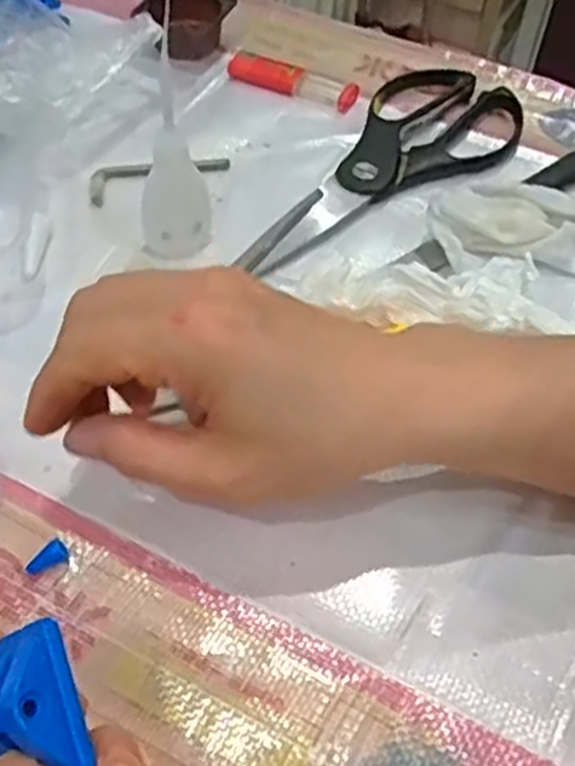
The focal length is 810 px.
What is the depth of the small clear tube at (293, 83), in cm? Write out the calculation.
Endpoints: (228, 62), (357, 100)
Actual size ≈ 8.3 cm
Apparent size = √((357 − 228)² + (100 − 62)²) = 134 px
Distance = focal length × actual size / apparent size = 810 × 8.3 / 134 = 50.2 cm
